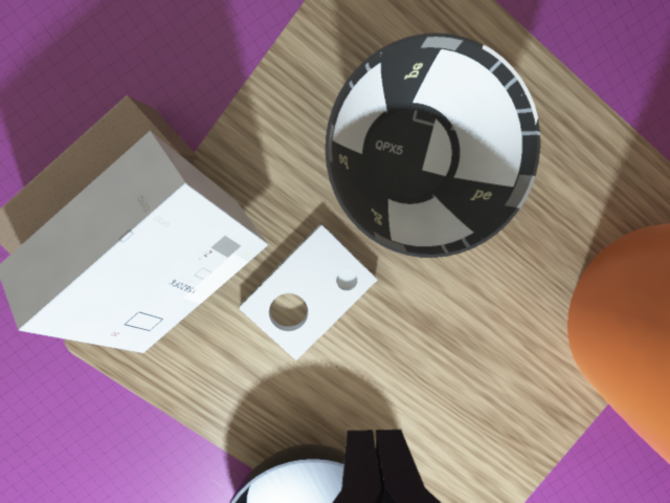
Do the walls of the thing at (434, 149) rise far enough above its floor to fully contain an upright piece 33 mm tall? yes
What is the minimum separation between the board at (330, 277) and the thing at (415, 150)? 36 mm
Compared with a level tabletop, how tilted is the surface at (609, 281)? 82 deg
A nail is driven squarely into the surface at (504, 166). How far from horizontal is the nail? 25 deg
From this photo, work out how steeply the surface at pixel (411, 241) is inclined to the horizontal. 68 deg
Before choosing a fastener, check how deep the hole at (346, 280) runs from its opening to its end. 5 mm
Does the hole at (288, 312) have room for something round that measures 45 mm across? no
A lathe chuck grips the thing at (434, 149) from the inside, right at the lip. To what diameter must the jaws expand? 127 mm
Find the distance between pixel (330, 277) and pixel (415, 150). 111 mm
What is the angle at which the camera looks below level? 80 deg
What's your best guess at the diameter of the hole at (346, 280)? 16 mm
